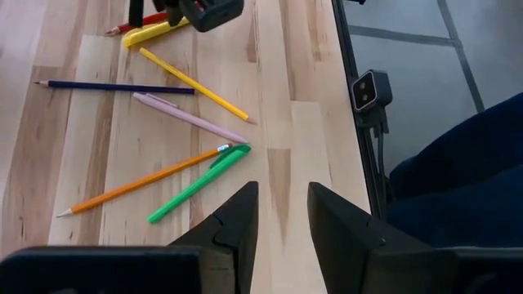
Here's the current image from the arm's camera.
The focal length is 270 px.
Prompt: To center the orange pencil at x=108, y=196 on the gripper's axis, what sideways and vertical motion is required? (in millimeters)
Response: The gripper should go 175 millimeters left and 86 millimeters down.

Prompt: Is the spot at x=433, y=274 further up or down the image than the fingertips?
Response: The spot at x=433, y=274 is further down in the image.

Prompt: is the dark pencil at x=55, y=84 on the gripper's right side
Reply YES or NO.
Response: NO

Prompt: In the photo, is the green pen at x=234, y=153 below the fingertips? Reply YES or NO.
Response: NO.

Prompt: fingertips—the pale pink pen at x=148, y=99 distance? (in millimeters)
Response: Close to 268 millimeters.

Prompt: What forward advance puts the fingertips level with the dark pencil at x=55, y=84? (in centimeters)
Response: 20.8 centimeters.

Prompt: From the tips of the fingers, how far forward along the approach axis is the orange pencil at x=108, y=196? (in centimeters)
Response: Around 14.7 centimeters to go.

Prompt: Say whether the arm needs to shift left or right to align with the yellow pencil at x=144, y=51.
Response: Looks like left.

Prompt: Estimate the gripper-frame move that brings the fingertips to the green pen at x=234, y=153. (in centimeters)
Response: Measured from the fingertips in the gripper frame, the green pen at x=234, y=153 lies 4.5 centimeters left, 5.8 centimeters down and 20.0 centimeters forward.

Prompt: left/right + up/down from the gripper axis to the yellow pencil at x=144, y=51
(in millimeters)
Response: In the tool frame, pointing the fingers straight at the yellow pencil at x=144, y=51 calls for a shift of 164 millimeters left and 58 millimeters up.

